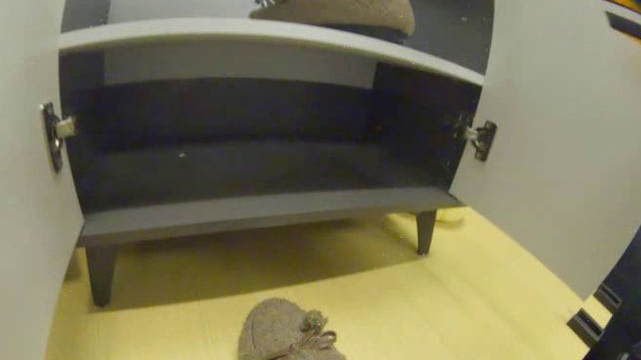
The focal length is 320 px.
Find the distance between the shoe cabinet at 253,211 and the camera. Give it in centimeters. 31
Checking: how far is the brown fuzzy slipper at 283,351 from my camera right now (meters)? 0.20
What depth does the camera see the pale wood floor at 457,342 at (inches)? 12
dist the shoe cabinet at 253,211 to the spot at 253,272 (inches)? 5
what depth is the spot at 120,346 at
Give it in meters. 0.23
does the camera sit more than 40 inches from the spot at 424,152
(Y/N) N
